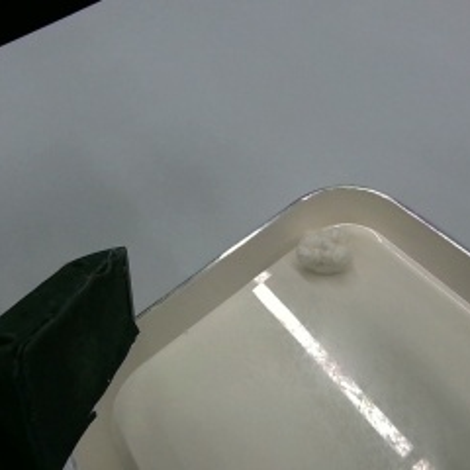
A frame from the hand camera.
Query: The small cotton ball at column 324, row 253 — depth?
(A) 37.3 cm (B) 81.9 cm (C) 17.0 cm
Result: C
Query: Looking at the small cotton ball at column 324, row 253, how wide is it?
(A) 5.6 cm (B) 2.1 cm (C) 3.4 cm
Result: B
